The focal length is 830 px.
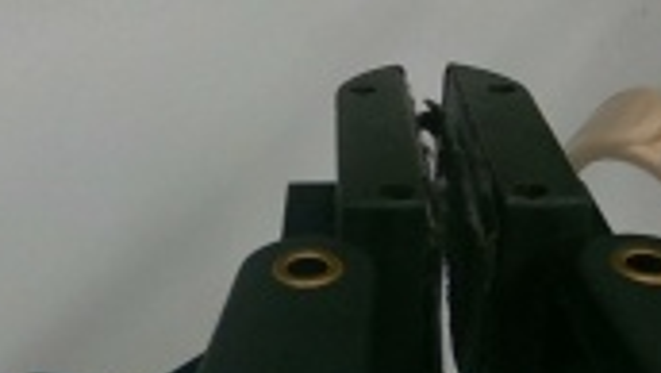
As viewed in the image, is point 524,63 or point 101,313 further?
point 524,63

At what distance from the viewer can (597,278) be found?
7.4cm

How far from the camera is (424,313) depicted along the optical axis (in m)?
0.086

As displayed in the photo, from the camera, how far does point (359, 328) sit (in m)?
0.069

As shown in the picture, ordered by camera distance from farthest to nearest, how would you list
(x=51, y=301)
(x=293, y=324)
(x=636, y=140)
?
(x=51, y=301), (x=636, y=140), (x=293, y=324)

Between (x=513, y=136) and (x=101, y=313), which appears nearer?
(x=513, y=136)

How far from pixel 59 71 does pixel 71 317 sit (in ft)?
0.243

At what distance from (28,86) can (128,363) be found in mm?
85

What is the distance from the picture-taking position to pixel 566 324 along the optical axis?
8.0 cm

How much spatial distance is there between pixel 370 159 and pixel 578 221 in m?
0.024

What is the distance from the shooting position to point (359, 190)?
87mm

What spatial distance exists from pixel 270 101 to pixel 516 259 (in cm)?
16.9

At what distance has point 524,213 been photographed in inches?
3.22

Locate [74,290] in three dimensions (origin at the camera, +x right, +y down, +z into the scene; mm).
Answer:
(-62, 25, 207)

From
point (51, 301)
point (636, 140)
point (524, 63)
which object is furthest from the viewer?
point (524, 63)

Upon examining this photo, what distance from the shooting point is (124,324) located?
205 millimetres

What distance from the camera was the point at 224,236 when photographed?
222 mm

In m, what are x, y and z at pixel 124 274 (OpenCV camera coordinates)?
(-0.051, 0.022, 0.211)

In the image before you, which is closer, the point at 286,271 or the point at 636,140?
the point at 286,271

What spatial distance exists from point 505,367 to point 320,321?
26 mm

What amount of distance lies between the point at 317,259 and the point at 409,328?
0.51 inches

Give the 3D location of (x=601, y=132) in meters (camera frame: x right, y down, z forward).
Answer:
(0.051, -0.010, 0.154)

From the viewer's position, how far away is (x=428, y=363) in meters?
0.087
